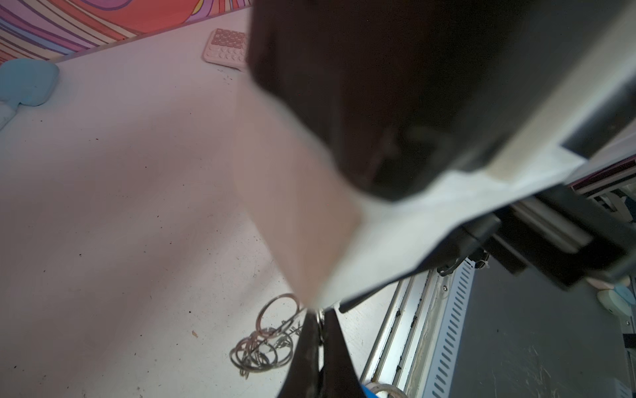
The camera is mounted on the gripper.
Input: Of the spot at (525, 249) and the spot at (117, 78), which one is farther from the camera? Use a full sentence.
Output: Between the spot at (117, 78) and the spot at (525, 249), the greater distance from the camera belongs to the spot at (117, 78).
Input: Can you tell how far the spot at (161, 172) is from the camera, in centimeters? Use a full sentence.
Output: Relative to the camera, the spot at (161, 172) sits at a depth of 36.3 cm.
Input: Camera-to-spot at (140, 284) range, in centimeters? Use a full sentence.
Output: The spot at (140, 284) is at a depth of 29.0 cm.
